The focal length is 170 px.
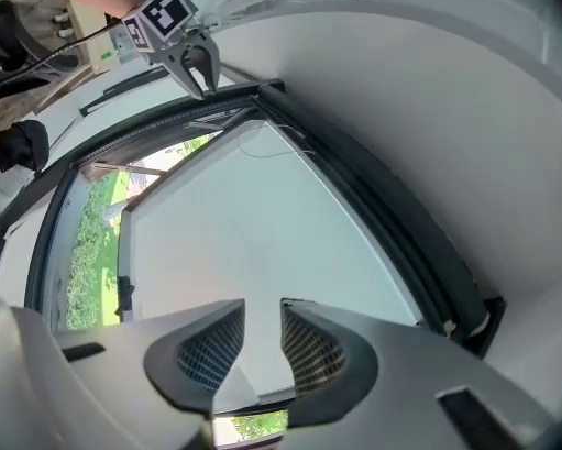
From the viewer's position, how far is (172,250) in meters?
0.462

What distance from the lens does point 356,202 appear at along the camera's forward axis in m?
0.291

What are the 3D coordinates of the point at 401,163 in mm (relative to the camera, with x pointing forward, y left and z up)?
(311, -266, 130)

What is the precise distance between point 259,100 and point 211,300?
2.101ft

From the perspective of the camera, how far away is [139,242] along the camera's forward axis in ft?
1.699

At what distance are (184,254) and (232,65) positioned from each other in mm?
1388

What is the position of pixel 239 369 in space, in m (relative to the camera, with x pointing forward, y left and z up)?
(0.298, 0.084, -0.323)

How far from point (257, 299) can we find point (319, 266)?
156 mm

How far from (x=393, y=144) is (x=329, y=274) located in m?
0.315

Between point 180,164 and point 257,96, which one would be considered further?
point 180,164

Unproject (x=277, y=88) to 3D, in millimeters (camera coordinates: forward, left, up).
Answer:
(529, 1, 524)

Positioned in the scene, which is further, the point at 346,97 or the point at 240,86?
the point at 240,86

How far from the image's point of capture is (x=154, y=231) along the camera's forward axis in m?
0.516

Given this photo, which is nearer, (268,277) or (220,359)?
(220,359)

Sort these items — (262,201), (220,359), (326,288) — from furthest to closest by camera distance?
(262,201), (326,288), (220,359)

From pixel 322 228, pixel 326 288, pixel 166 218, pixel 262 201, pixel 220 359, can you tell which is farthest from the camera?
pixel 166 218

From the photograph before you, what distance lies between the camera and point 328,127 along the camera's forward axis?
0.348 meters

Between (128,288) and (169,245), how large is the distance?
0.235 m

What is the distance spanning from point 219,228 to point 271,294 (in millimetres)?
232

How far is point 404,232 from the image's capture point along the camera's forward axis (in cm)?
24.3

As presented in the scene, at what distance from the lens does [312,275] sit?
35.4 centimetres

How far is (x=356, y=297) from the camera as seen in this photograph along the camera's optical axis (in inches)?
12.49

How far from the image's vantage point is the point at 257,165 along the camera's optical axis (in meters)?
0.508
